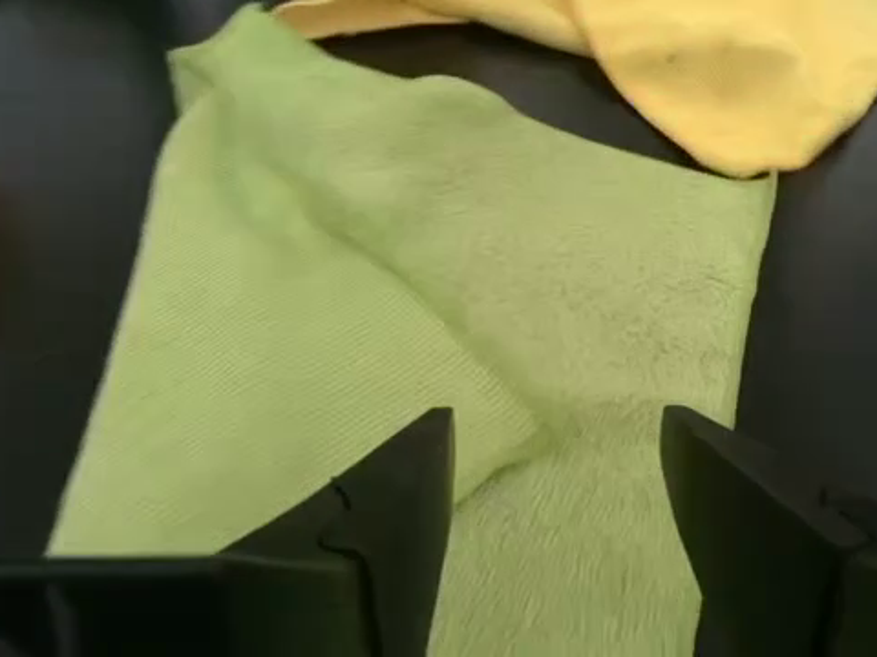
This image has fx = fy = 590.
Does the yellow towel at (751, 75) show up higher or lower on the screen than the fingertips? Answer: Higher.
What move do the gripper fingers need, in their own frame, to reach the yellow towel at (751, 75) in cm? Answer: Right by 11.5 centimeters / up by 7.8 centimeters / forward by 23.5 centimeters.
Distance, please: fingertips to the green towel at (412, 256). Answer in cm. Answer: 12.6 centimeters.
